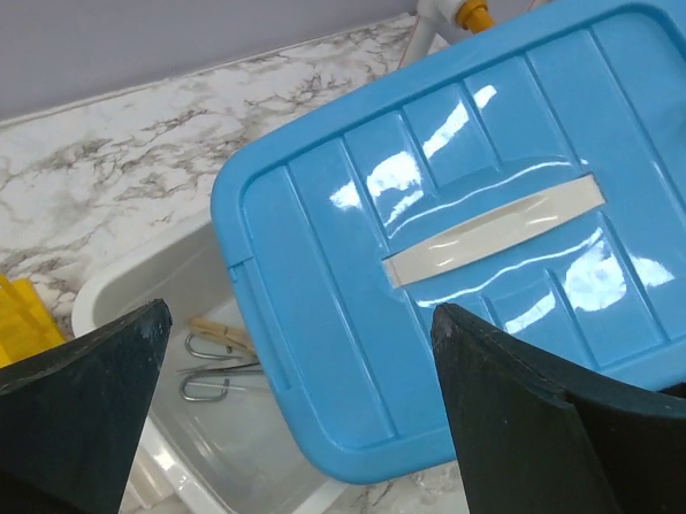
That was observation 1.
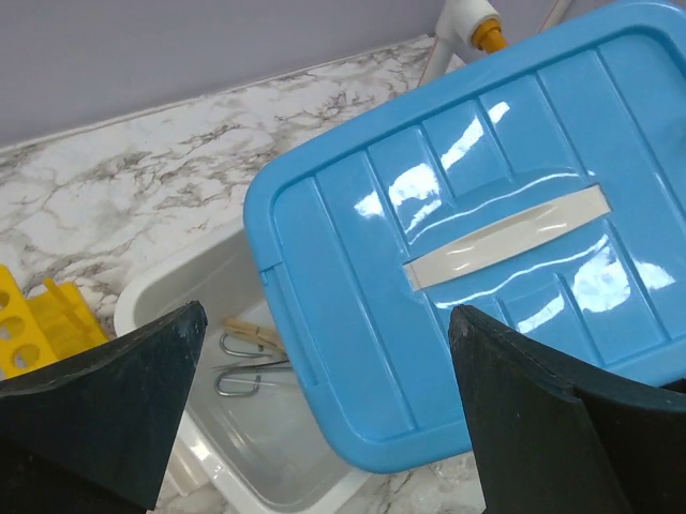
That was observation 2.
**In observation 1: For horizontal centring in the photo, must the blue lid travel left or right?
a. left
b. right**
a

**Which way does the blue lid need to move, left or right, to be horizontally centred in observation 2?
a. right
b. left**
b

